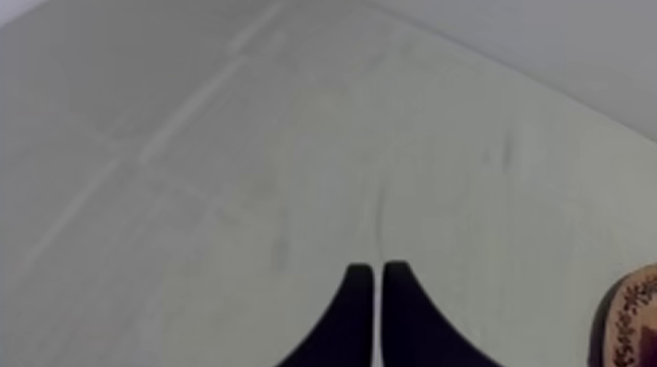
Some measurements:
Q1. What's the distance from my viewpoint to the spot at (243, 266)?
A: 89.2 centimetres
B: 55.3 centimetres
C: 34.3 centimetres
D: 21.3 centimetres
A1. C

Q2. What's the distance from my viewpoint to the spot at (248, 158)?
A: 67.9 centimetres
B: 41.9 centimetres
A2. B

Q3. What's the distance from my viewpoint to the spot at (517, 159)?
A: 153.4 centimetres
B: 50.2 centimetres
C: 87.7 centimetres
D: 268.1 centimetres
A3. B

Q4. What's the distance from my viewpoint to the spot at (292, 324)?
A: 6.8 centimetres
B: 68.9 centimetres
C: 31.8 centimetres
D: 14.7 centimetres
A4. C

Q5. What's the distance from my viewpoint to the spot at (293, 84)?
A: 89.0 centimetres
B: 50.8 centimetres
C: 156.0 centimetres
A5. B

